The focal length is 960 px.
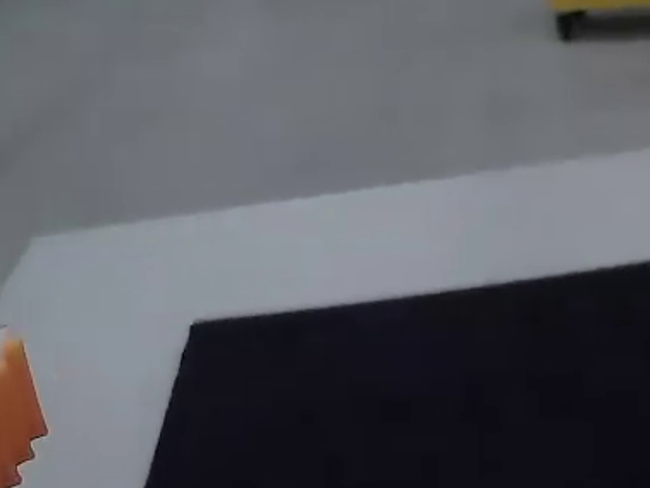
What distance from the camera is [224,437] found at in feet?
2.171

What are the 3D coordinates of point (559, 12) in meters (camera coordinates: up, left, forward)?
(0.940, -0.948, 3.689)

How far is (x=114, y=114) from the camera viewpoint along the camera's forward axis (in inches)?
156.29

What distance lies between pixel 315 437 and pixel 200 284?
0.278 meters

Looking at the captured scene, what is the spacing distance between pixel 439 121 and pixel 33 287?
2.469m

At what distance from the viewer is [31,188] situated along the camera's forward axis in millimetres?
3405

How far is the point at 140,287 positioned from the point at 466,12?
145.65 inches

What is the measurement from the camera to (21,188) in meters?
3.425

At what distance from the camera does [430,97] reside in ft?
11.370

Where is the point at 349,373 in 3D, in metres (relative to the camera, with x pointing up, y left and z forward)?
(-0.096, -0.018, 0.701)

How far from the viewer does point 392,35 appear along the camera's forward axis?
165.38 inches

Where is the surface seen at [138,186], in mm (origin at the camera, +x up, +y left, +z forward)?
(195, 651, 3238)

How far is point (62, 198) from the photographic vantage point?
10.715ft

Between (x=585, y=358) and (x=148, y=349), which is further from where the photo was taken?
(x=148, y=349)

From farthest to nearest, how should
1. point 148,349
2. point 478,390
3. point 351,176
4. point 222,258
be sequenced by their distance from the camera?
1. point 351,176
2. point 222,258
3. point 148,349
4. point 478,390

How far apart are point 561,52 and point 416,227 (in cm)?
297.3

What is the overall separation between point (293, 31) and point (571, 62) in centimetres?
153.8

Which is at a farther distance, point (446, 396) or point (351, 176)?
point (351, 176)

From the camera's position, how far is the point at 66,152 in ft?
12.066

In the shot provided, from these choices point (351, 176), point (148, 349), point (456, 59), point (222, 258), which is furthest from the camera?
point (456, 59)

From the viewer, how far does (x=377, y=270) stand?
0.842 meters

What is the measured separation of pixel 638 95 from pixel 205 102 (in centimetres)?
175.1

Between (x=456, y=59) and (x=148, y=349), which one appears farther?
(x=456, y=59)
